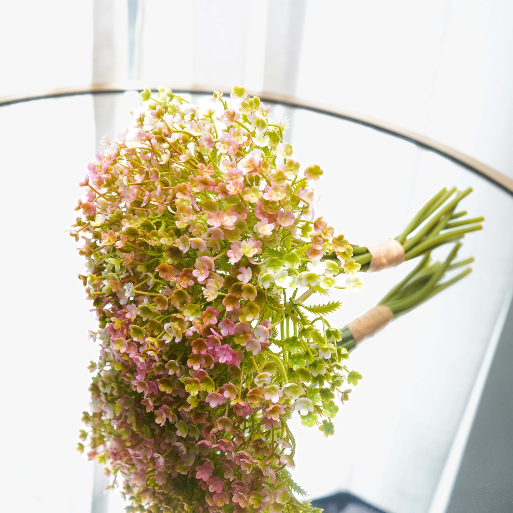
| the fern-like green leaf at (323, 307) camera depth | 46.3 centimeters |
